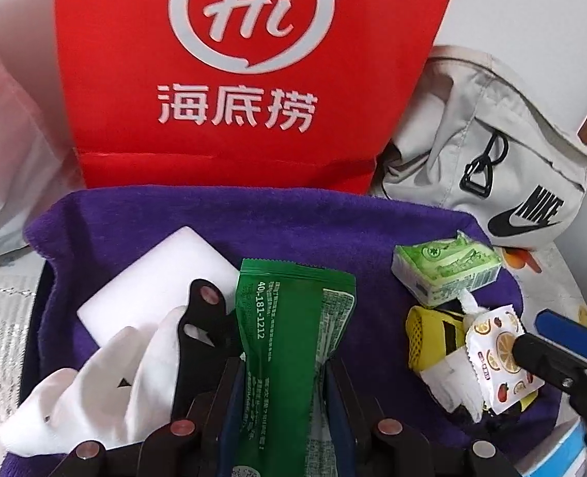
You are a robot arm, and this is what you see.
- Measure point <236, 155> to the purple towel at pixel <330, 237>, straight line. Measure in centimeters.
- 9.3 centimeters.
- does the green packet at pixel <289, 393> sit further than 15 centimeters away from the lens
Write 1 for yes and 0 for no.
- 0
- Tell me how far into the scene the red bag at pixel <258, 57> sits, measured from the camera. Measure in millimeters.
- 158 millimeters.
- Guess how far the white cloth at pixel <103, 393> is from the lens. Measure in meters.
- 0.085 meters.
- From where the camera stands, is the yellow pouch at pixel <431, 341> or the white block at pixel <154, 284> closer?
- The white block.
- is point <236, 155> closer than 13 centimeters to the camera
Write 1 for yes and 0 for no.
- 0
